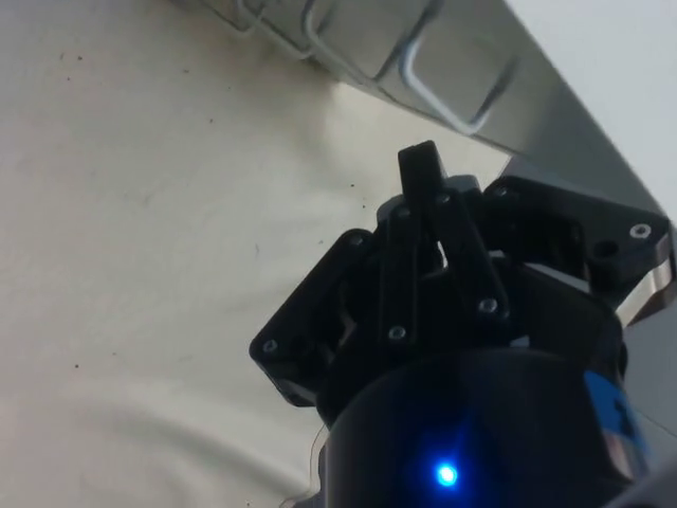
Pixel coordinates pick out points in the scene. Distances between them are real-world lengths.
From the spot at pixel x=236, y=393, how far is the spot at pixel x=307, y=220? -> 21cm
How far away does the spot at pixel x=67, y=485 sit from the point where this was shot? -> 65cm
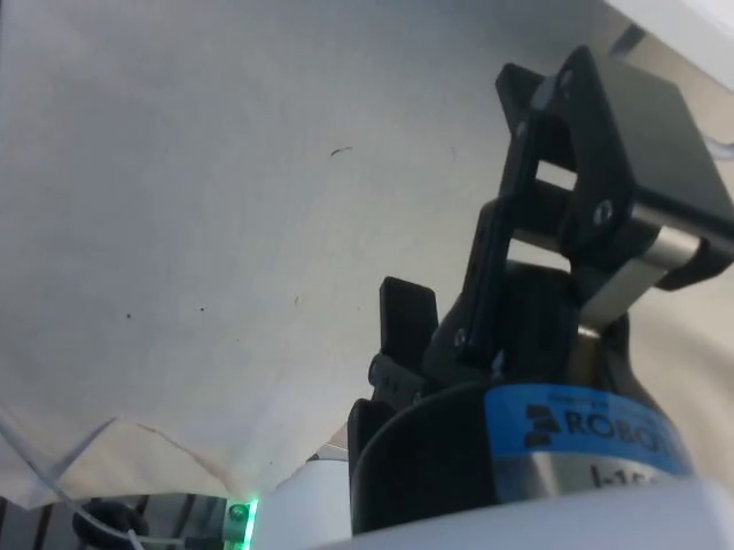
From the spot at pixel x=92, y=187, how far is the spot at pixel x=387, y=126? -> 22cm
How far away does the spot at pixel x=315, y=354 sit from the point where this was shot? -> 58cm
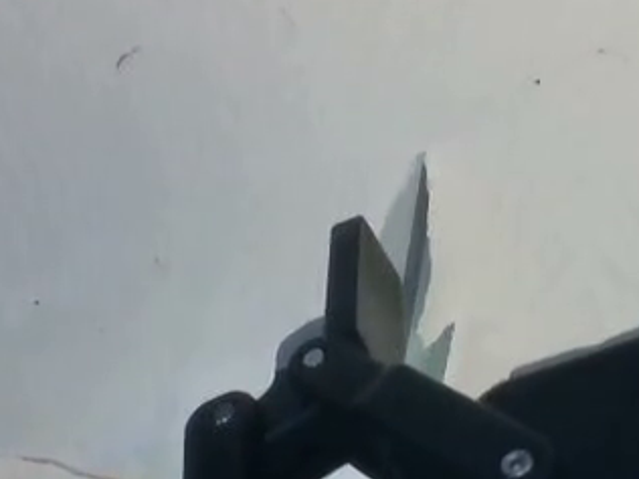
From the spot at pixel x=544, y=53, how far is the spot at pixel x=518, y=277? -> 14cm
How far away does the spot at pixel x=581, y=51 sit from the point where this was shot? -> 61cm
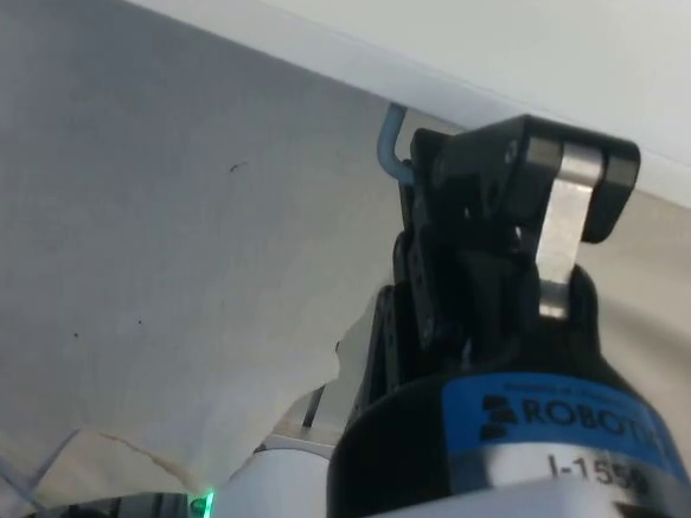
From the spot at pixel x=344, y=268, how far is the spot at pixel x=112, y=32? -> 25cm
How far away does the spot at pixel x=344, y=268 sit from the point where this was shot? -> 61cm
